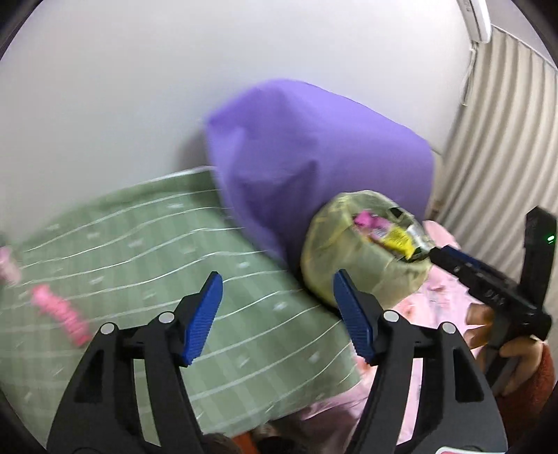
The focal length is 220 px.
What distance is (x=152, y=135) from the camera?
1.046ft

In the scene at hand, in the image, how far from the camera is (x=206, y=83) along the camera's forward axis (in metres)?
0.316

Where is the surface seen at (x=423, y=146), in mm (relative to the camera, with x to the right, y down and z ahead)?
(688, -366, 790)

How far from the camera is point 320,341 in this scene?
0.304 metres

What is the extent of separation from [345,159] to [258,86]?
24.7 cm

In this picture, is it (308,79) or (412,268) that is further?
(308,79)

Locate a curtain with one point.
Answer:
[505, 139]

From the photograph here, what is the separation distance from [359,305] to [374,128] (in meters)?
0.601

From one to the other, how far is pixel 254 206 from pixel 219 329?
0.243 meters

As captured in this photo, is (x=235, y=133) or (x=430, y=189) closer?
(x=235, y=133)

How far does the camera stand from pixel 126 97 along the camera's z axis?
0.809 ft

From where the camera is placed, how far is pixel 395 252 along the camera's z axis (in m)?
0.337

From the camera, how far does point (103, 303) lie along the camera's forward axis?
0.244 m

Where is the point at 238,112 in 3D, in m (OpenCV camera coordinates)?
(-0.071, -0.202, 0.347)

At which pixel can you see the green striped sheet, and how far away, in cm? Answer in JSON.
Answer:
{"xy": [157, 244], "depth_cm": 33.6}

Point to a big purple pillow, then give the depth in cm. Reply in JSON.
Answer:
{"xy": [314, 157], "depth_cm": 40.6}

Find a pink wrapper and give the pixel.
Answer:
[60,314]

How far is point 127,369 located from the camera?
0.052 metres

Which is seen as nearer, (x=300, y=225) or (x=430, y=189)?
(x=300, y=225)

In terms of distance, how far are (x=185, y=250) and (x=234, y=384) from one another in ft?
0.753

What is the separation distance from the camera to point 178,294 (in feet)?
1.008

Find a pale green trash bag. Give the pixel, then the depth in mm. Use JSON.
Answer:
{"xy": [362, 275], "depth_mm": 288}
